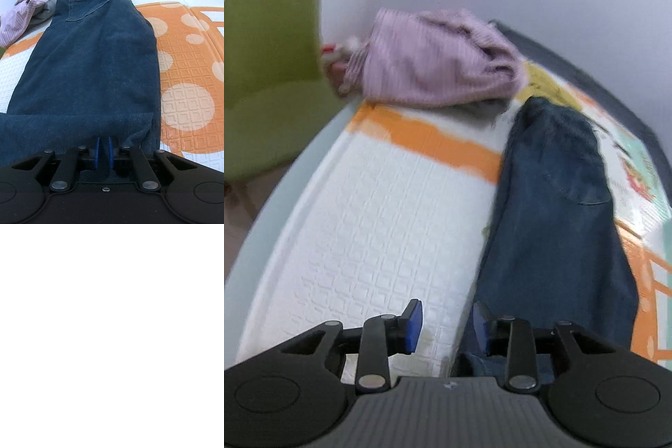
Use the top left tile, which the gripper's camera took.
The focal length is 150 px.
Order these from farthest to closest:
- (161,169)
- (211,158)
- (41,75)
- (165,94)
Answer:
(41,75) → (165,94) → (211,158) → (161,169)

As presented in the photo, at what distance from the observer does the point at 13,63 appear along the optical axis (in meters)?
0.342

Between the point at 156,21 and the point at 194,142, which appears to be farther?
the point at 156,21

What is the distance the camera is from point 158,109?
178mm

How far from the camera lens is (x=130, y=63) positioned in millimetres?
208

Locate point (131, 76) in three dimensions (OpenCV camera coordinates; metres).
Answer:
(0.027, -0.046, 0.199)

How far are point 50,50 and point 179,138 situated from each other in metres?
0.286

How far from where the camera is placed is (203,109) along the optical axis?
0.172 metres

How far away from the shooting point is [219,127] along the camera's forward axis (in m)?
0.157

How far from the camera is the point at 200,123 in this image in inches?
6.52

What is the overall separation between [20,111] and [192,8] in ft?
1.452

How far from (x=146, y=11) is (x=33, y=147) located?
0.352 m

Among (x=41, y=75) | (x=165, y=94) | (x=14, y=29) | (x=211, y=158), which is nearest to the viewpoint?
(x=211, y=158)

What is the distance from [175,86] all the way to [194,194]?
6.83 inches

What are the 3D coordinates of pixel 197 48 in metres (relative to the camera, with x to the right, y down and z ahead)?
(0.147, -0.108, 0.222)

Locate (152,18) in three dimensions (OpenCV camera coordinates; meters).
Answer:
(0.087, -0.197, 0.280)

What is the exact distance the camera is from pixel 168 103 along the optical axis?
0.189 metres

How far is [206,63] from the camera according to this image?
8.04 inches

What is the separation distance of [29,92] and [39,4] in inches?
12.39

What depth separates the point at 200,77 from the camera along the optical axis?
195mm

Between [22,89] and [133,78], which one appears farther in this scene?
[22,89]

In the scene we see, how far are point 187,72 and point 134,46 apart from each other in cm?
8.8

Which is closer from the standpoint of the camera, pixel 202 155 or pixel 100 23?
pixel 202 155
